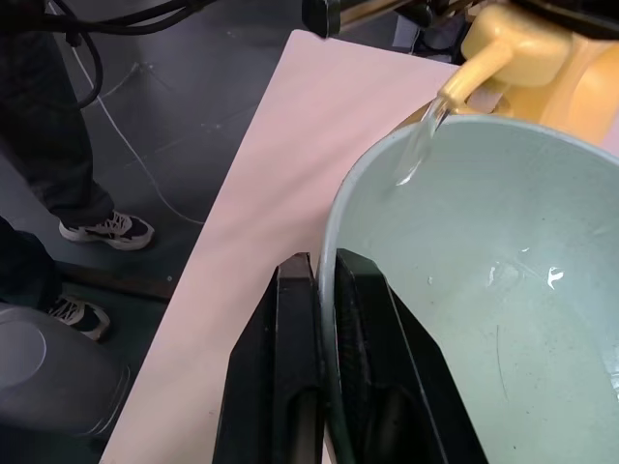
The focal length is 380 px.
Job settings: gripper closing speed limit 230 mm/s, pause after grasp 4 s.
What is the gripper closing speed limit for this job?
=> 230 mm/s
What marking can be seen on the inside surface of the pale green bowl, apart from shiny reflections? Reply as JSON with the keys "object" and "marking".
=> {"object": "bowl", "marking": "thin dark scratch-like line"}
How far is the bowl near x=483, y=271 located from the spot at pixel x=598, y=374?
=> around 0.053 m
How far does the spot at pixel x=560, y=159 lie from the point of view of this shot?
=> around 0.131 m
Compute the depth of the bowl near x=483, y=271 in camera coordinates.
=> around 0.143 m
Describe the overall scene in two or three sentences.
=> A black gripper holds the rim of a large pale green bowl above a light pink surface, with a yellow object that has a spout at the upper right. On the left, the legs and sneakers of people in dark trousers are visible on a dark floor, next to a grey rounded container.
